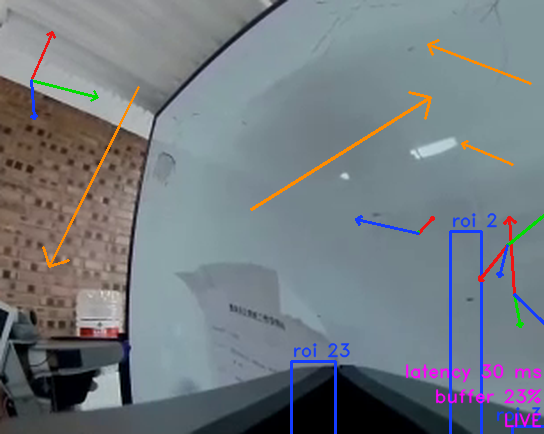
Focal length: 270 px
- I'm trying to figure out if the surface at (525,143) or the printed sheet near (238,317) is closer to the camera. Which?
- the surface at (525,143)
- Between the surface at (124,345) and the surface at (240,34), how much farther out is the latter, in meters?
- approx. 0.208 metres
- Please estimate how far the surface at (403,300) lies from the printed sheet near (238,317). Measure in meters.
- approx. 0.189 metres
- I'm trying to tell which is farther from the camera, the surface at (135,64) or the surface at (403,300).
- the surface at (135,64)
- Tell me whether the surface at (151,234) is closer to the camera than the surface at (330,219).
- nope
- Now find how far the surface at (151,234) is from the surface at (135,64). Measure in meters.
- approx. 1.910 metres
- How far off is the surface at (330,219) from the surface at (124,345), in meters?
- approx. 0.279 metres
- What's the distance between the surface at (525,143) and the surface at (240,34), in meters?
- approx. 0.540 metres
